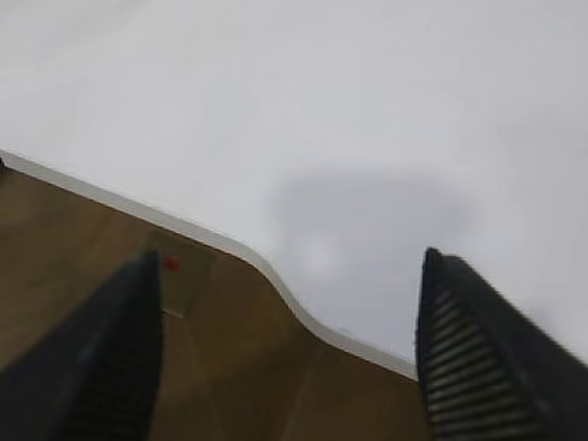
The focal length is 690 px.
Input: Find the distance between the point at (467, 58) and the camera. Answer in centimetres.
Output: Estimated at 42.9 cm.
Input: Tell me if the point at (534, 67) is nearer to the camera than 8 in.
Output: no
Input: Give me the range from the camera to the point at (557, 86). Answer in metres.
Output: I'd say 0.423 m.
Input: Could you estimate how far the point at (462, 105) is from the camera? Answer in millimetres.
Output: 411 mm or so.
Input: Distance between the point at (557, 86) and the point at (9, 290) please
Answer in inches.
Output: I'd say 42.3 in.
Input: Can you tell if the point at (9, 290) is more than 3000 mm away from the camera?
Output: no
